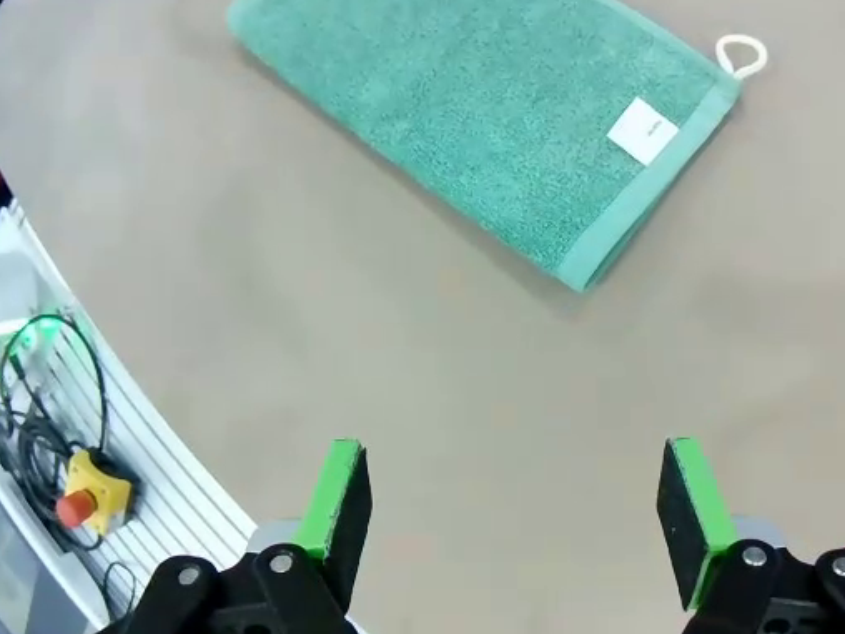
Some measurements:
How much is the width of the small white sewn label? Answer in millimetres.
33
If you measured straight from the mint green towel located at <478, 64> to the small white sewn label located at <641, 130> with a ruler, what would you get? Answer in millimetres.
116
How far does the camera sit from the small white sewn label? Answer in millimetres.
357
